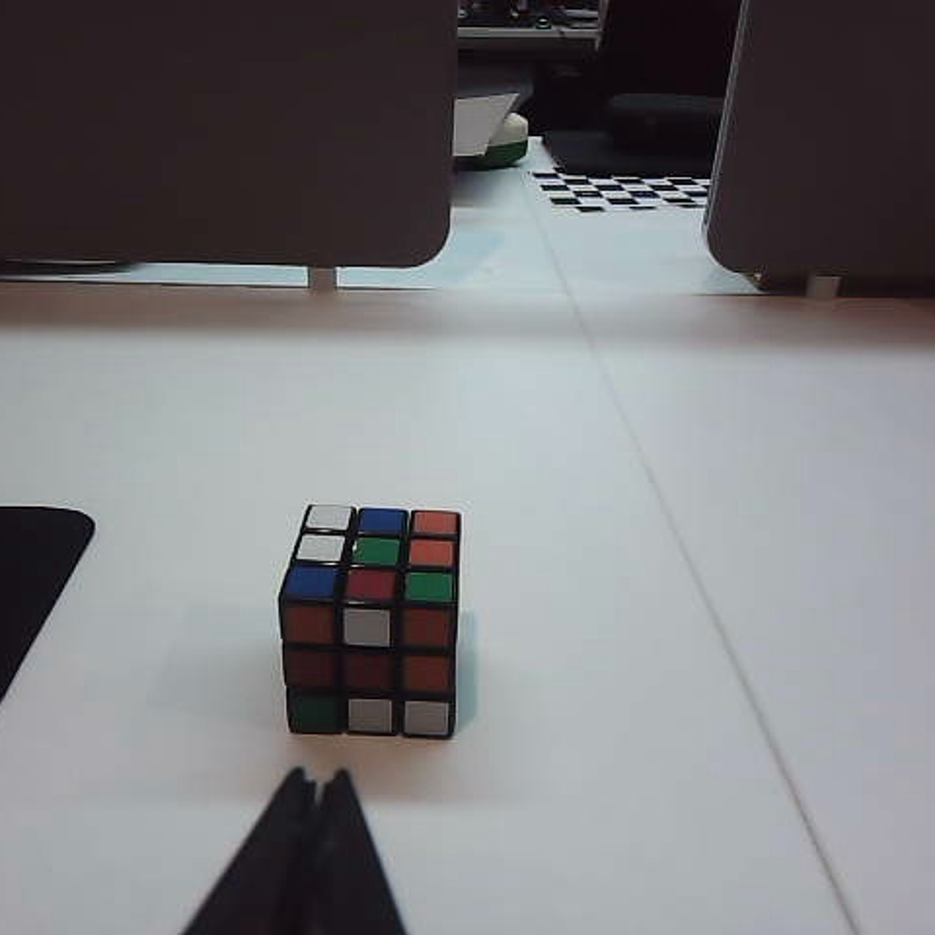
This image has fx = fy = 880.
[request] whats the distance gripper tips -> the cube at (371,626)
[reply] About 185 millimeters.
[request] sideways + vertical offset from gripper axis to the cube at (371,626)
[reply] Left by 5 millimeters / down by 108 millimeters.
